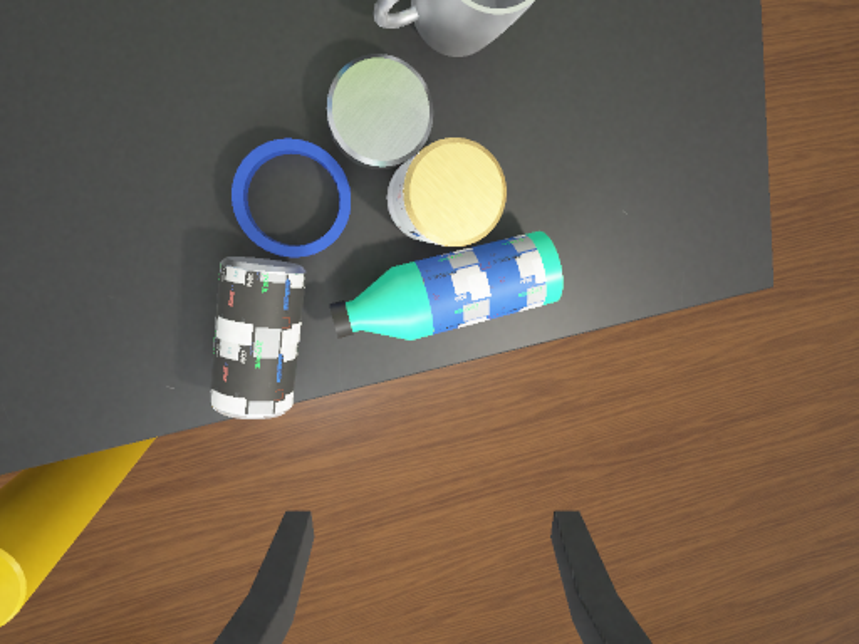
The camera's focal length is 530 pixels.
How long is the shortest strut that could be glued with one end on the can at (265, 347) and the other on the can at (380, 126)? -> 3.8 inches
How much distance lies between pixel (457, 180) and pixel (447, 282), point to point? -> 3.5 inches
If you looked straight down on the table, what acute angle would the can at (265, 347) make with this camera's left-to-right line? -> 82 degrees
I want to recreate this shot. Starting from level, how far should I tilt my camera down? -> 75 degrees
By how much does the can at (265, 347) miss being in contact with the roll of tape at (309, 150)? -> 0.2 inches
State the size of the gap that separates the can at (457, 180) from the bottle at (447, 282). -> 0.4 inches
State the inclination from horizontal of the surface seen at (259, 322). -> 6 degrees
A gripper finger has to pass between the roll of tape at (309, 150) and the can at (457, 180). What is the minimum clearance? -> 1.3 inches
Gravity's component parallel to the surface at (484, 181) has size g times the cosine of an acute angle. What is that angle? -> 90 degrees
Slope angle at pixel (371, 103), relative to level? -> 0 degrees
